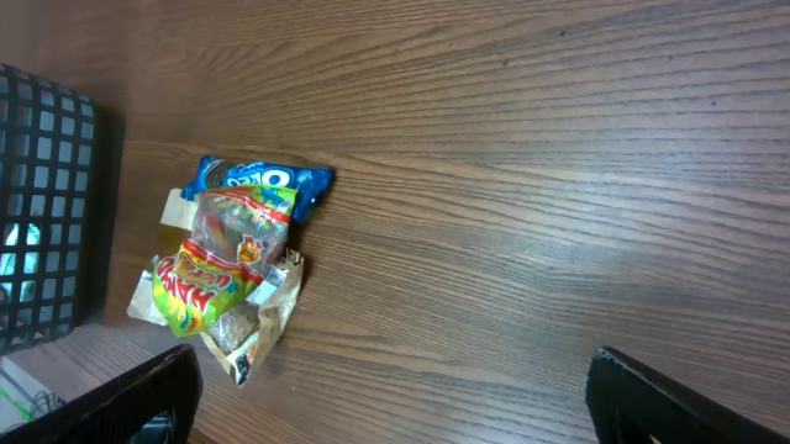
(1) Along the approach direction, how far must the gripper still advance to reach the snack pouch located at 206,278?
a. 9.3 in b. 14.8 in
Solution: a. 9.3 in
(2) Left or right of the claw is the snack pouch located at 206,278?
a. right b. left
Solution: b. left
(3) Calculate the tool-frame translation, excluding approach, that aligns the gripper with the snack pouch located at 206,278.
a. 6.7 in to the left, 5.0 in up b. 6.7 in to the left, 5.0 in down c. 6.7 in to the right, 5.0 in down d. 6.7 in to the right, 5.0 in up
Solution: b. 6.7 in to the left, 5.0 in down
